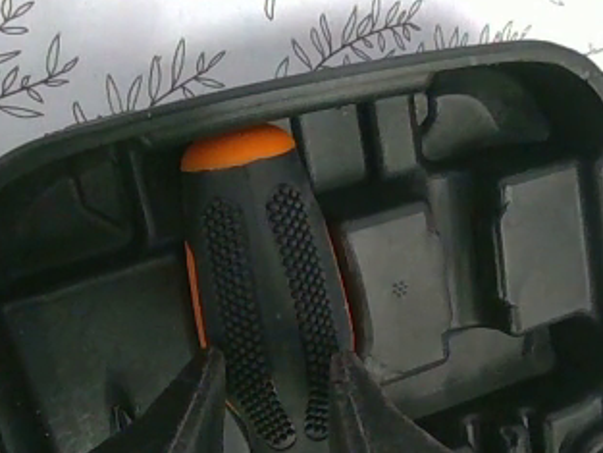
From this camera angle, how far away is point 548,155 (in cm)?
17.0

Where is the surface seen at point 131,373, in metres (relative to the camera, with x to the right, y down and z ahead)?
(-0.035, 0.030, 0.153)

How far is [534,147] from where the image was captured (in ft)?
0.564

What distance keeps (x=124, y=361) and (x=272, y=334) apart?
0.031m

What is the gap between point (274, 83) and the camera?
0.459ft

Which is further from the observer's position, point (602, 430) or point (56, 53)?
point (602, 430)

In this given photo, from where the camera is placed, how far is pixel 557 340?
0.184 metres

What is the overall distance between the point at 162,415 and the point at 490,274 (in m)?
0.089

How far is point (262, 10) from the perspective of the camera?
0.162 metres

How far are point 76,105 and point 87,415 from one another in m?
0.063

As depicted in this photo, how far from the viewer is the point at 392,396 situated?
170 millimetres

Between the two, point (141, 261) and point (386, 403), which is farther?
point (141, 261)

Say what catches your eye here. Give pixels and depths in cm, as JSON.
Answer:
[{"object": "black-handled screwdriver", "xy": [259, 284], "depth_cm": 14.5}]

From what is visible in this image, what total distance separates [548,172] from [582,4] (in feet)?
0.165

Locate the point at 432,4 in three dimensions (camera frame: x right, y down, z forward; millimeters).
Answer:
(30, -51, 175)

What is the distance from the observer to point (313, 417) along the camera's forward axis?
15.5 cm

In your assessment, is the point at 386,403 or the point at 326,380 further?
the point at 326,380

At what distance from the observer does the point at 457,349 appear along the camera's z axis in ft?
0.569
